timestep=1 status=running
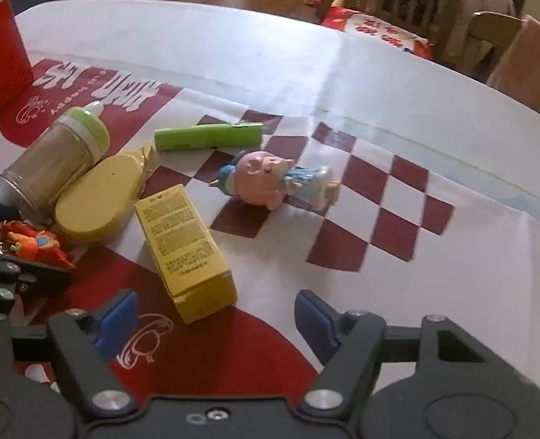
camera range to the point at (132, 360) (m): 0.164
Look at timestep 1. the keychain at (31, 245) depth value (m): 0.173
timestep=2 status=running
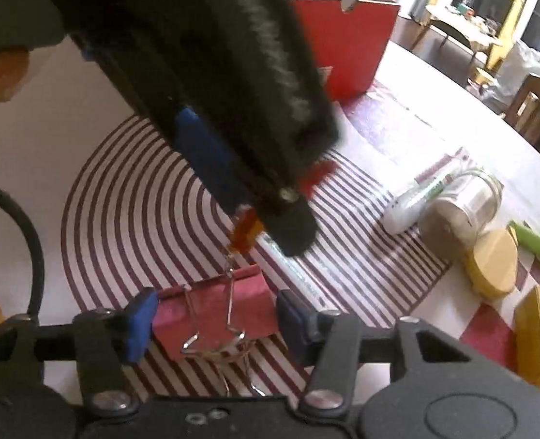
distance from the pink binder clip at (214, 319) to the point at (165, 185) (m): 0.103
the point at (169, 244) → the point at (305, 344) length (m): 0.111
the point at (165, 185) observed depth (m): 0.215
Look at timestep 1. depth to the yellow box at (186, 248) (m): 0.170
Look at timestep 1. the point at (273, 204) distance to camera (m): 0.210
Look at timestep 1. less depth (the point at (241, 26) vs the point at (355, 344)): point at (355, 344)
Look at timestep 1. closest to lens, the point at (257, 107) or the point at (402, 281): point at (402, 281)
